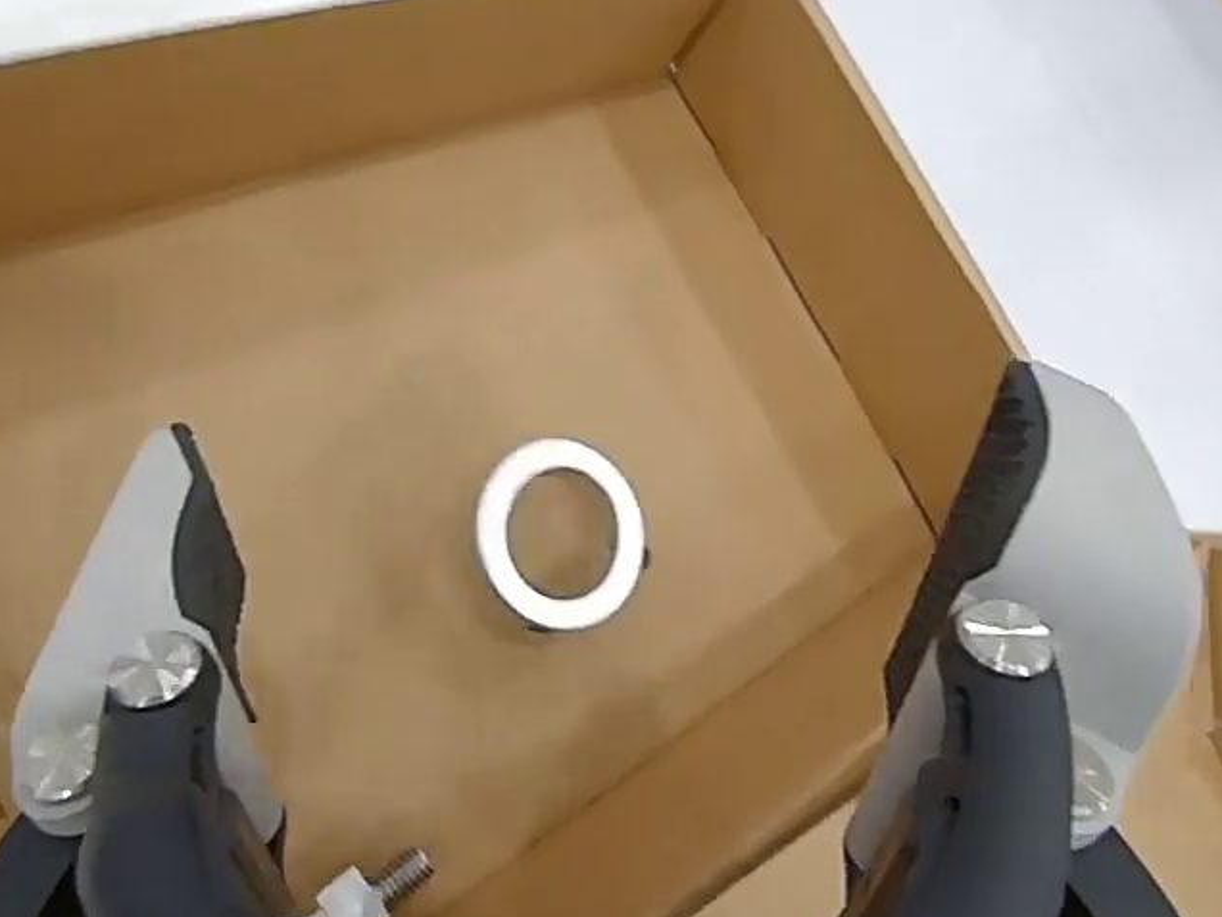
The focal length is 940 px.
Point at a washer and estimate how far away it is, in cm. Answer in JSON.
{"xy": [492, 531], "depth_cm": 25.7}
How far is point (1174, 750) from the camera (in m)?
0.272
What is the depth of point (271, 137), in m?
0.254
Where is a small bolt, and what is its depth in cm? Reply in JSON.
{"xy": [381, 887], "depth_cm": 22.2}
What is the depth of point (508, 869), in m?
0.237
